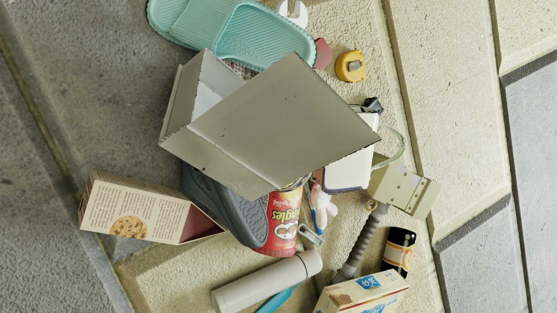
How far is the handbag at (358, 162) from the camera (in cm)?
72.3
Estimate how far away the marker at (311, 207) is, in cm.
80.8
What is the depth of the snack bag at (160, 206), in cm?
62.3
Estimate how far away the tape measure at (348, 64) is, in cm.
79.4
